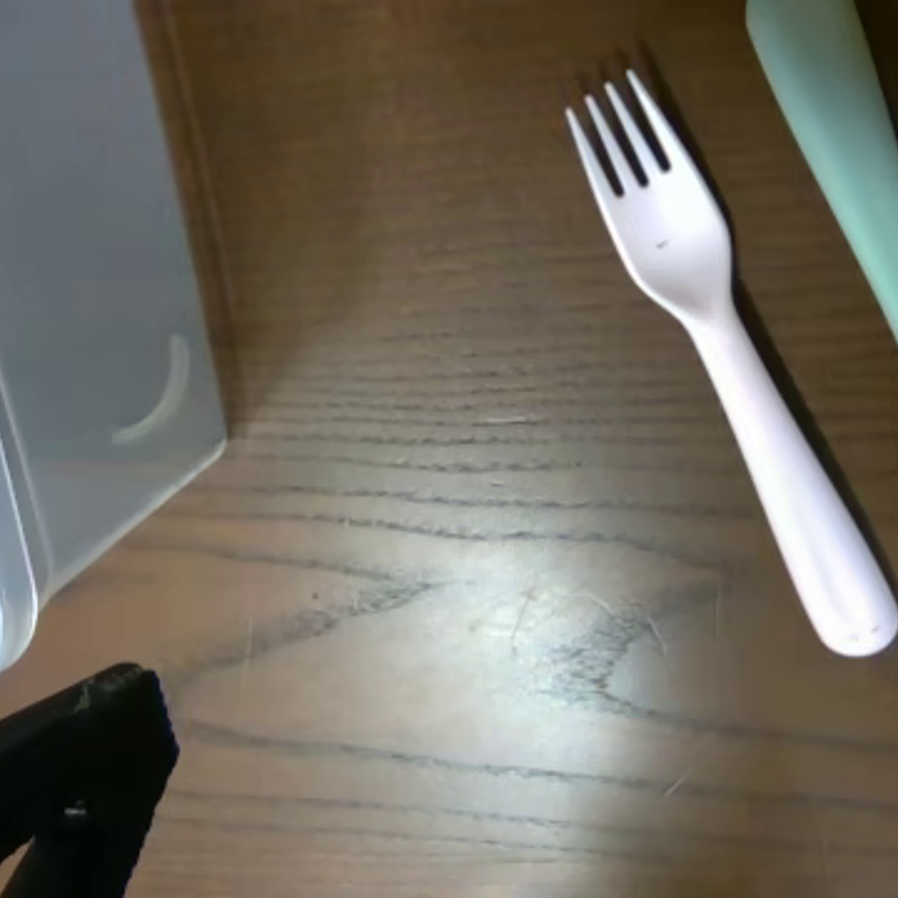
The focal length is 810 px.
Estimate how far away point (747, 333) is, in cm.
20.3
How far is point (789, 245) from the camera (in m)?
0.196
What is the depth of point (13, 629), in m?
0.135
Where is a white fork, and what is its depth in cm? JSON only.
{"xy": [664, 220], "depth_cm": 19.2}
